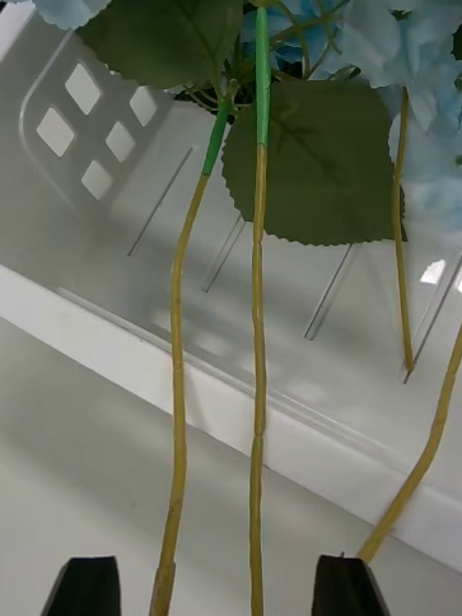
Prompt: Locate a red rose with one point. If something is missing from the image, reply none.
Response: none

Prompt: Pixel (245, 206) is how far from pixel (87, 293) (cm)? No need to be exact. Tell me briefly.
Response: approx 10 cm

